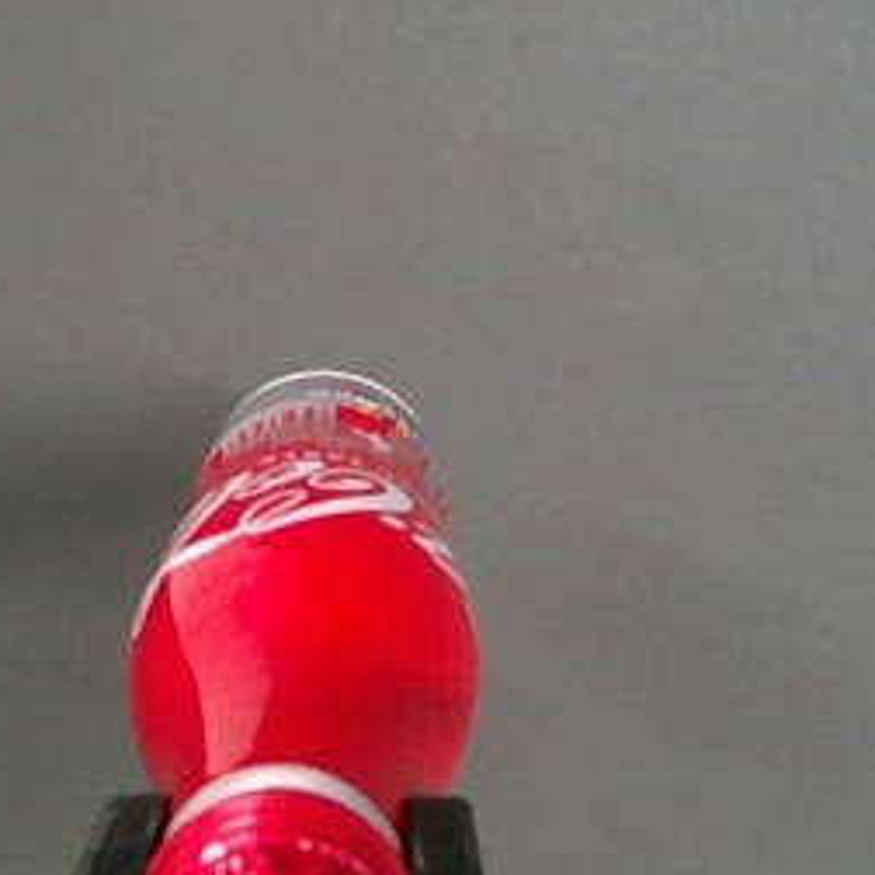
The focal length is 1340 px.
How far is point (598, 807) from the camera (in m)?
0.45
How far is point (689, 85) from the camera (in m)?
0.38
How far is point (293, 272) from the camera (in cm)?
39.4
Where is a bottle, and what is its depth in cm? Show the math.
Position in the image: (307, 644)
Opposite edges: (140, 751), (463, 751)
Size in the image = 463 - 140 = 323 px
Physical size ≈ 4.1 cm
Depth = focal length · physical size / size in the image = 1340 · 4.1 / 323 = 17.0 cm
